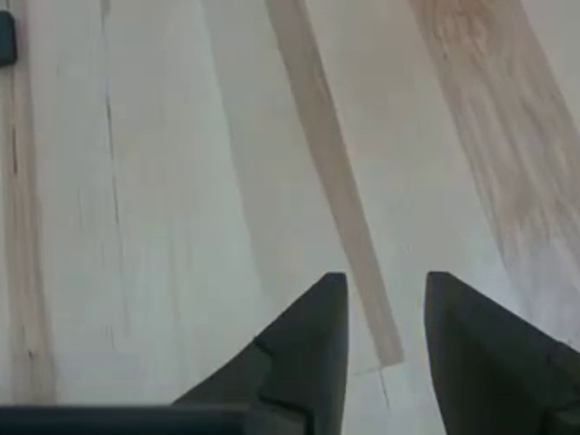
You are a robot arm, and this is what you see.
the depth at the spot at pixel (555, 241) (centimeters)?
approx. 19.7 centimeters
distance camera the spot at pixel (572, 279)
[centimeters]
approx. 19.2 centimeters
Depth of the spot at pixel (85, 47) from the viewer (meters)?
approx. 0.242 meters
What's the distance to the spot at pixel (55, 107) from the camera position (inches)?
approx. 9.2 inches
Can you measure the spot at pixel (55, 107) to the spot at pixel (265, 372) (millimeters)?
approx. 202 millimeters
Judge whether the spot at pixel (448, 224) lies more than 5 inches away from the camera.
yes
